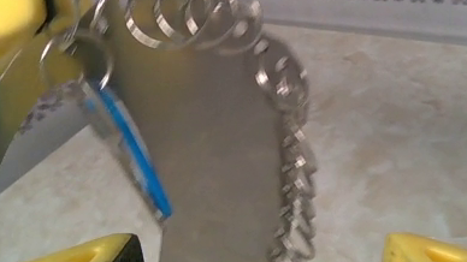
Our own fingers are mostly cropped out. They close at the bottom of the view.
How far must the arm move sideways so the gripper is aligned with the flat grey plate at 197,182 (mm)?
left 19 mm

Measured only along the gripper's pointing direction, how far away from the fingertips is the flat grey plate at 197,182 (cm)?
4.6 cm

